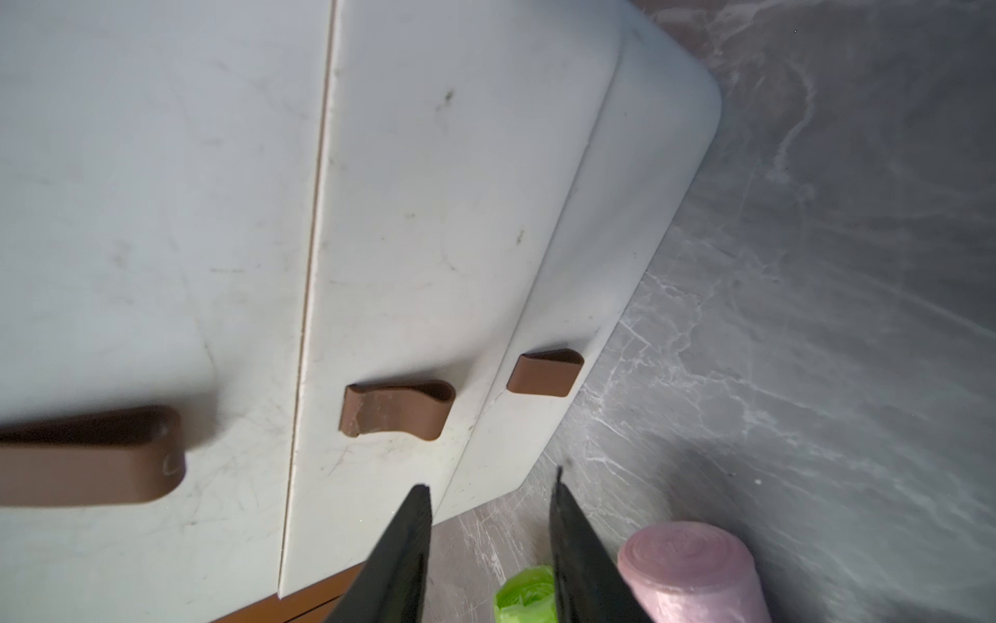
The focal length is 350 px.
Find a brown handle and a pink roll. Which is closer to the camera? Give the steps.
Brown handle: at (109, 457), depth ≈ 8.0 cm
Pink roll: at (686, 565), depth ≈ 12.8 cm
Comparison: 8.0 < 12.8
Closer: brown handle
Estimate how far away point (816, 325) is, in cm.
12.5
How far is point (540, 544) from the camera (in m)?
0.240
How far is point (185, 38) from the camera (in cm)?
6.1
